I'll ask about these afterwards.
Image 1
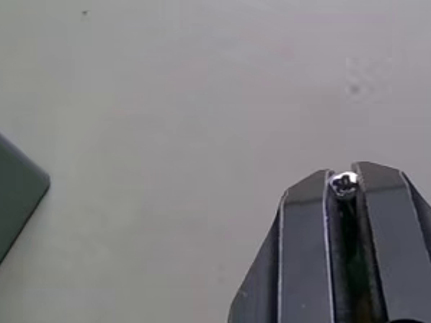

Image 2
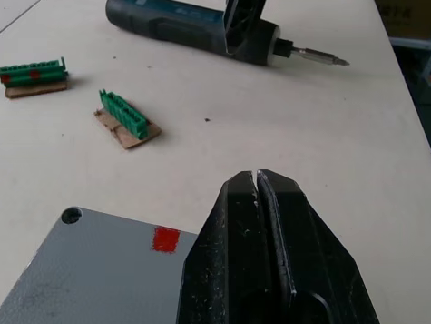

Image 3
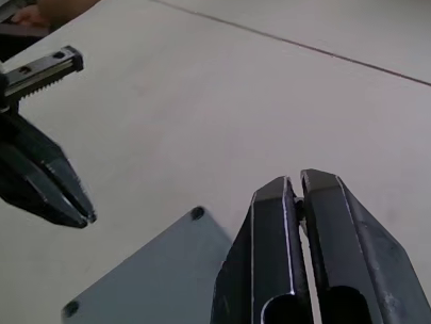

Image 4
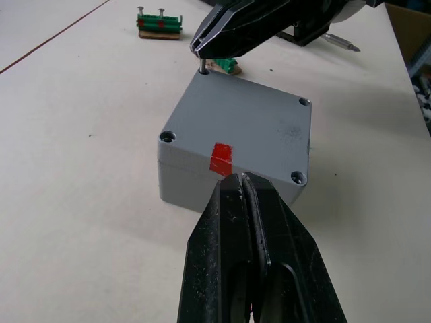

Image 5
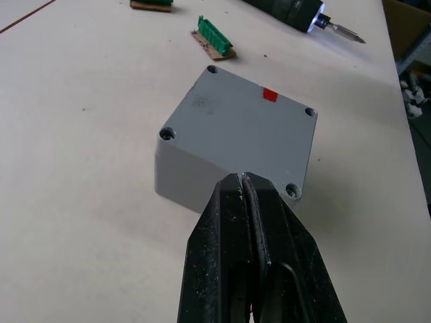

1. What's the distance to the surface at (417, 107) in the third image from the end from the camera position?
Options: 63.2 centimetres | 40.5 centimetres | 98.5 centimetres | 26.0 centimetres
26.0 centimetres
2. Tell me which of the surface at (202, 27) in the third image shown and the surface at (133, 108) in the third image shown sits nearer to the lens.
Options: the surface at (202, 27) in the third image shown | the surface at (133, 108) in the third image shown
the surface at (133, 108) in the third image shown
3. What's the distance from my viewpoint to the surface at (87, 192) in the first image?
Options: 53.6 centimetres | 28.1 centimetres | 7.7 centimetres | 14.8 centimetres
14.8 centimetres
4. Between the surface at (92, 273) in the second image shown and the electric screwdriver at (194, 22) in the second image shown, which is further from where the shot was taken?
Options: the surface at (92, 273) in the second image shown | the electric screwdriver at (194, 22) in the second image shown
the electric screwdriver at (194, 22) in the second image shown
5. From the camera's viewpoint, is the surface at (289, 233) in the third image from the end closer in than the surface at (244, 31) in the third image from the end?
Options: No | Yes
Yes
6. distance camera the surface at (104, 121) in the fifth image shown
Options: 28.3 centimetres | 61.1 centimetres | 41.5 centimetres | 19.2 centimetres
19.2 centimetres
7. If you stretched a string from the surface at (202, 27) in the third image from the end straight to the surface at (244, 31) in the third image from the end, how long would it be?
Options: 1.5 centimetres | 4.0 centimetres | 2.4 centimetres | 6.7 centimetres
6.7 centimetres
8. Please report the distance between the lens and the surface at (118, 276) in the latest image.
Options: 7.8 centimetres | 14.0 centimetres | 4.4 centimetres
14.0 centimetres
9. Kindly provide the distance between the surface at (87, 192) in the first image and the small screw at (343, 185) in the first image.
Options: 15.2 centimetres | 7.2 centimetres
7.2 centimetres
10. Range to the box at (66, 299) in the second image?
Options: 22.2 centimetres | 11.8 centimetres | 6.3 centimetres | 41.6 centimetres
11.8 centimetres
